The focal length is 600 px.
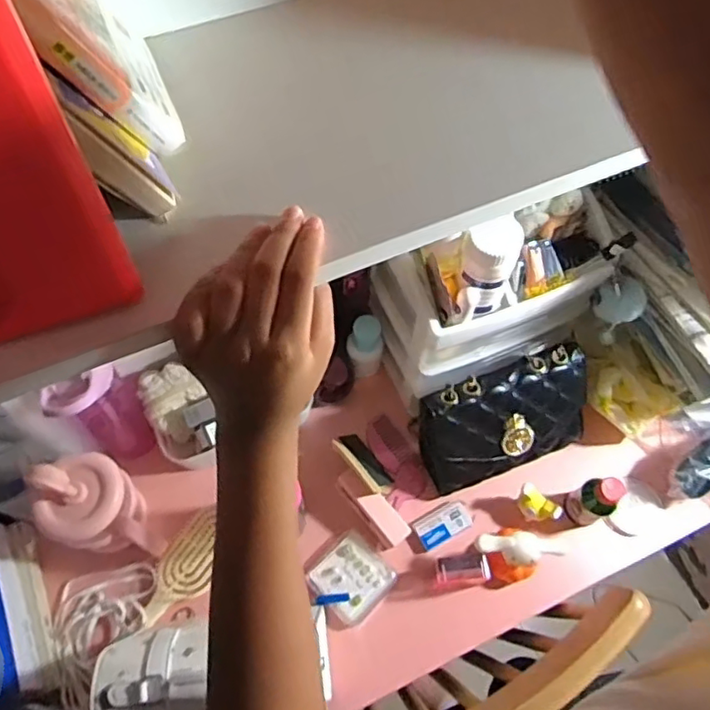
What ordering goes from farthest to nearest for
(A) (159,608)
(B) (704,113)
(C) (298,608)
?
(A) (159,608)
(C) (298,608)
(B) (704,113)

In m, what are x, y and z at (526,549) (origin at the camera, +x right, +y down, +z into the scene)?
(0.191, 0.217, 0.666)

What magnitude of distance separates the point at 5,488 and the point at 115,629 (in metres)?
0.202

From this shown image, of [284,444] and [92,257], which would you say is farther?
[284,444]

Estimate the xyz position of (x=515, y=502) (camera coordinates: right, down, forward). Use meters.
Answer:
(0.201, 0.186, 0.752)

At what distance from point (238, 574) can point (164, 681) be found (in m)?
0.223

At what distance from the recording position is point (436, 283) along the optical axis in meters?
0.601

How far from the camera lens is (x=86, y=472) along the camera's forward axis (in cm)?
64.2

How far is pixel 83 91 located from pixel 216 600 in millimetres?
287

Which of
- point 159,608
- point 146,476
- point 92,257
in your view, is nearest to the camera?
point 92,257

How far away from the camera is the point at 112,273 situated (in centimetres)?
28.6

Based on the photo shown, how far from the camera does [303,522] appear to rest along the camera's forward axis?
73.8 centimetres

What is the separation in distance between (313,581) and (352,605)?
0.174ft

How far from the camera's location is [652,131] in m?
0.271

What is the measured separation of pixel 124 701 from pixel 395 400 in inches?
19.37

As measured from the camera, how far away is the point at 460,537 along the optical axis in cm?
73.2

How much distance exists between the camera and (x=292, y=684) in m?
0.339

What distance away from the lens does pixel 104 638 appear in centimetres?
68.1

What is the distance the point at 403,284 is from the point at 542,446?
0.915 ft

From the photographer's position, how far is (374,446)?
79.5 centimetres

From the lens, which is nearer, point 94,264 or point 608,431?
point 94,264

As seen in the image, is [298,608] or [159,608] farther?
[159,608]

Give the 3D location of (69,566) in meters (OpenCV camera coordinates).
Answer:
(-0.347, 0.257, 0.727)
